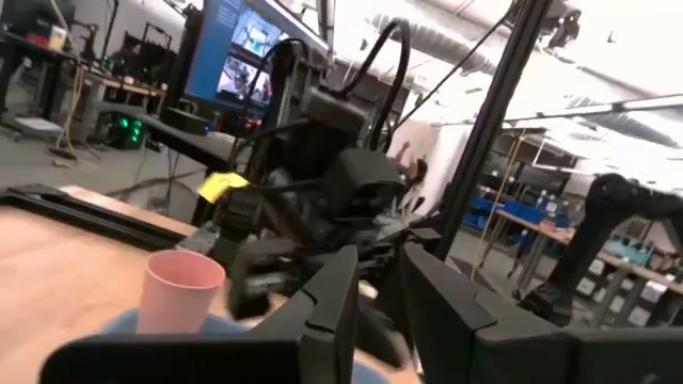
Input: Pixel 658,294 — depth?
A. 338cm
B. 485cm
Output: A. 338cm
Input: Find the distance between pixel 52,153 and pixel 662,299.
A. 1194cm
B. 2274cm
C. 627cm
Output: C. 627cm
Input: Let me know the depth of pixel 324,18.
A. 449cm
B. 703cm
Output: A. 449cm
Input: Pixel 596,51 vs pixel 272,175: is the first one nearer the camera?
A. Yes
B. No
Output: B. No
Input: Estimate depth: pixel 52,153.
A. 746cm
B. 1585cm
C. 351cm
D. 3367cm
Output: C. 351cm
